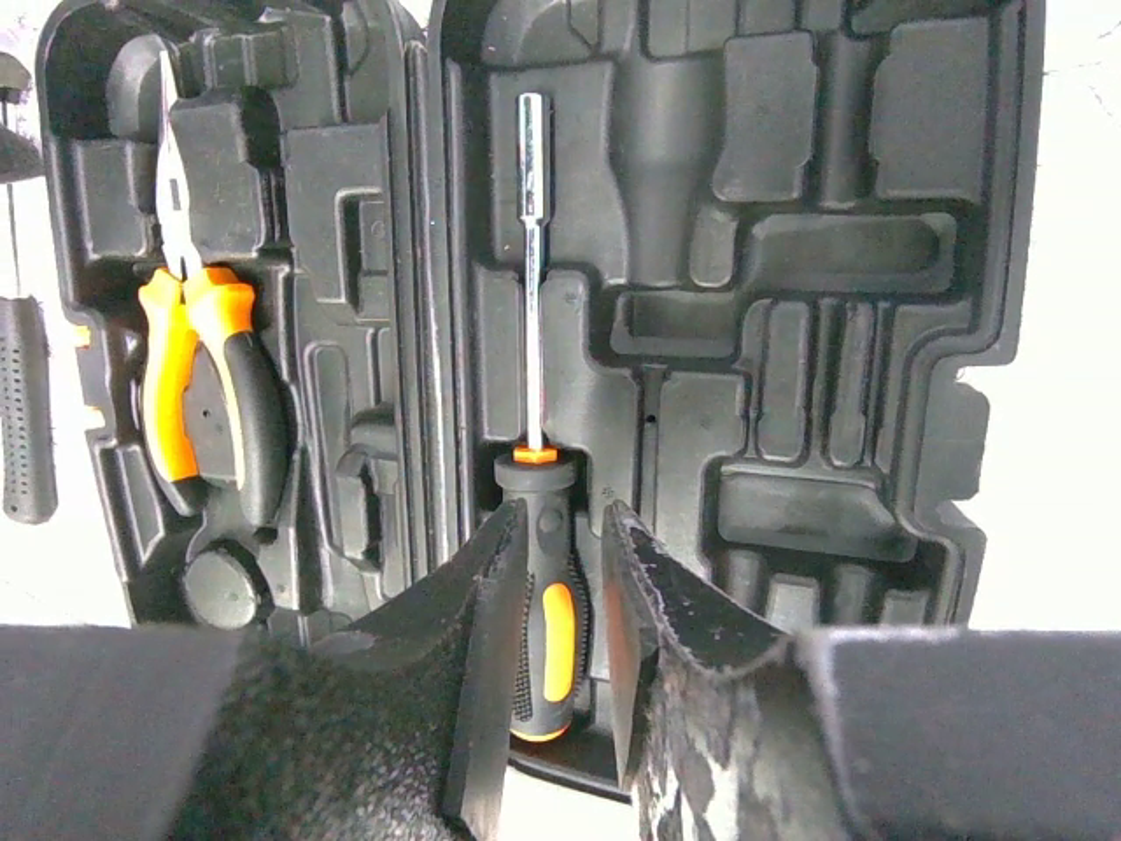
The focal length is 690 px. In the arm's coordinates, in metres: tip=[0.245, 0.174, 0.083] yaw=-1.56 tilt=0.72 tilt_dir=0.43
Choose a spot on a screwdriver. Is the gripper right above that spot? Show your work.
Screwdriver: at (538, 477)
Where the gripper would land: (628, 452)
Offset right in the image ≈ -0.025 m
Offset up in the image ≈ -0.008 m
Image right, in the arm's axes = (cos(yaw), sin(yaw)) = (cos(-1.56), sin(-1.56)) = (0.011, -1.000)
Image up, in the arm's axes = (-sin(yaw), cos(yaw)) = (1.000, 0.011)
Move = offset right · image right + offset up · image up = -0.025 · (0.011, -1.000) + (-0.008) · (1.000, 0.011) = (-0.008, 0.025) m
New position = tip + move = (0.245, 0.174) + (-0.008, 0.025) = (0.237, 0.199) m
Distance to move = √((-0.008)² + 0.025²) = 0.026 m
Lined up (within 0.02 m)? 0.026 ≥ 0.02, so no
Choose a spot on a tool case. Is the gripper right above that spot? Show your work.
Tool case: at (792, 179)
Where the gripper would land: (628, 452)
Offset right in the image ≈ 0.041 m
Offset up in the image ≈ 0.074 m
Image right, in the arm's axes = (cos(yaw), sin(yaw)) = (cos(-1.56), sin(-1.56)) = (0.011, -1.000)
Image up, in the arm's axes = (-sin(yaw), cos(yaw)) = (1.000, 0.011)
Move = offset right · image right + offset up · image up = 0.041 · (0.011, -1.000) + 0.074 · (1.000, 0.011) = (0.074, -0.040) m
New position = tip + move = (0.245, 0.174) + (0.074, -0.040) = (0.319, 0.134) m
Distance to move = √(0.074² + (-0.040)²) = 0.084 m
Lined up (within 0.02 m)? 0.084 ≥ 0.02, so no
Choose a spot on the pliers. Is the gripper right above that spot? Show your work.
Pliers: at (193, 302)
Where the gripper would land: (628, 452)
Offset right in the image ≈ -0.154 m
Offset up in the image ≈ 0.042 m
Image right, in the arm's axes = (cos(yaw), sin(yaw)) = (cos(-1.56), sin(-1.56)) = (0.011, -1.000)
Image up, in the arm's axes = (-sin(yaw), cos(yaw)) = (1.000, 0.011)
Move = offset right · image right + offset up · image up = -0.154 · (0.011, -1.000) + 0.042 · (1.000, 0.011) = (0.040, 0.154) m
New position = tip + move = (0.245, 0.174) + (0.040, 0.154) = (0.285, 0.328) m
Distance to move = √(0.040² + 0.154²) = 0.159 m
Lined up (within 0.02 m)? 0.159 ≥ 0.02, so no
